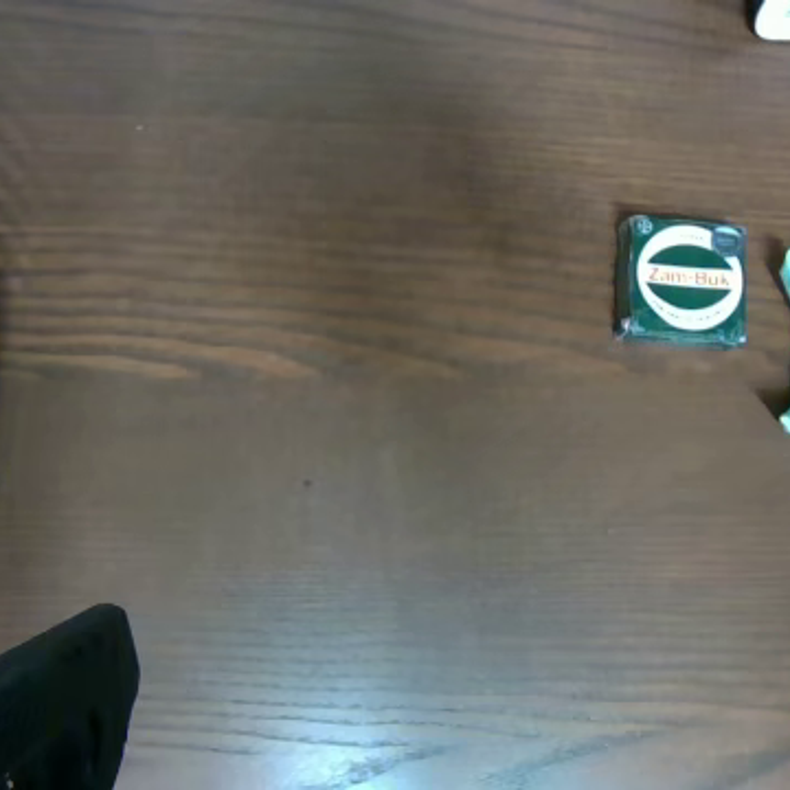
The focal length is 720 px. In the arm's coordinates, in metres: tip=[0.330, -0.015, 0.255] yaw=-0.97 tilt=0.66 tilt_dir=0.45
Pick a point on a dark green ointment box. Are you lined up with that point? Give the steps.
Dark green ointment box: pixel (679, 253)
Where the gripper would land if lowered vertically: (409, 566)
Error right in the picture ~ 0.135 m
Error up in the picture ~ 0.160 m
Picture right, in the arm's axes = (cos(yaw), sin(yaw)) = (cos(-0.97), sin(-0.97)) = (0.565, -0.825)
Picture up, in the arm's axes = (-sin(yaw), cos(yaw)) = (0.825, 0.565)
Move = error right * picture right + error up * picture up = 0.135 * (0.565, -0.825) + 0.160 * (0.825, 0.565) = (0.208, -0.021) m
New position = tip + move = (0.330, -0.015) + (0.208, -0.021) = (0.538, -0.036) m
Length of the move = sqrt(0.208**2 + (-0.021)**2) = 0.209 m
Lined up (within 0.02 m)? 0.209 >= 0.02, so no
